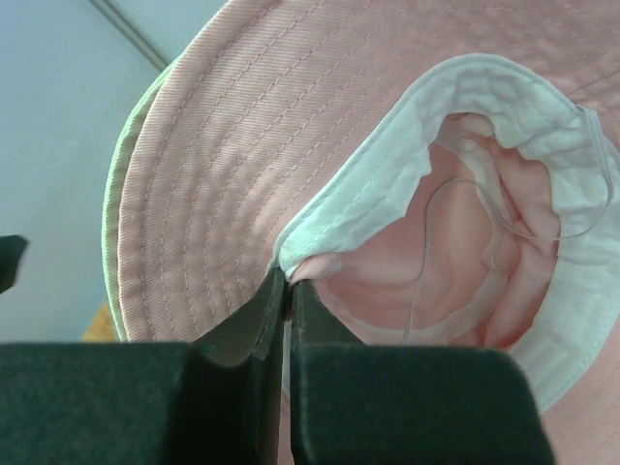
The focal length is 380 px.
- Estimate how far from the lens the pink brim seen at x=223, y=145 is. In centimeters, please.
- 11.6 cm
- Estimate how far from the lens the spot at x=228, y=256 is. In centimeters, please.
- 13.1 cm
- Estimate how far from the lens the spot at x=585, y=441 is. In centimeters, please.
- 17.6 cm
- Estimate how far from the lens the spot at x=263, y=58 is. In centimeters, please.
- 10.8 cm
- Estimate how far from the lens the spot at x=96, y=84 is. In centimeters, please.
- 78.3 cm
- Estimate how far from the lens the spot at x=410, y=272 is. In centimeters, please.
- 17.8 cm
